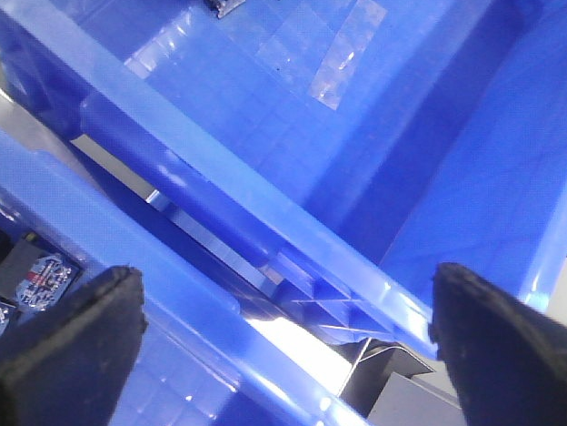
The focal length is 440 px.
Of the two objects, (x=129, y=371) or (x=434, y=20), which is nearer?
(x=129, y=371)

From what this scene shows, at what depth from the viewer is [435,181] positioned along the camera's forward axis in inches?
14.83

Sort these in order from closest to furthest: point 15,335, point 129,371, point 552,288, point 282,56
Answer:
point 15,335 → point 129,371 → point 552,288 → point 282,56

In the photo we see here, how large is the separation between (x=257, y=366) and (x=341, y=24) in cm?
33.4

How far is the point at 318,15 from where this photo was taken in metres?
0.395

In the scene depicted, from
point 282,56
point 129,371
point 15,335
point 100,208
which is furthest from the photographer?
point 282,56

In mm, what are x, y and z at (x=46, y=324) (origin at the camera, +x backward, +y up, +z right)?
(-75, -18, -39)

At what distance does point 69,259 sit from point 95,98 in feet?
0.413

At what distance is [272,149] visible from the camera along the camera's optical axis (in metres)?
0.355

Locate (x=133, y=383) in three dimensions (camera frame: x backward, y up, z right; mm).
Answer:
(-289, -107, -95)

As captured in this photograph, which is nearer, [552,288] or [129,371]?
[129,371]

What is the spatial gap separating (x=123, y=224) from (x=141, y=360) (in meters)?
0.166

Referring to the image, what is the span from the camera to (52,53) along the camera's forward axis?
164 millimetres

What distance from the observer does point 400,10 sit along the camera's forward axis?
1.380 ft

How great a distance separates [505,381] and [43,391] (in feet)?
0.251

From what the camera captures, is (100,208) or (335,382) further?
(335,382)

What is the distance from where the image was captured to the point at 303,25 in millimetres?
388

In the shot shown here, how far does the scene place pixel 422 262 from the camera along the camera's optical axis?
29.8 centimetres

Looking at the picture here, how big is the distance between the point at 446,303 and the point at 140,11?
0.340 meters

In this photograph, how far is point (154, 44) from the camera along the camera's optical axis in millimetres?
346

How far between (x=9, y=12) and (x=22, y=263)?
5.88 inches

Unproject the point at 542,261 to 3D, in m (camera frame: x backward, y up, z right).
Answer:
(-0.209, -0.022, 0.120)

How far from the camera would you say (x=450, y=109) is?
0.408 metres
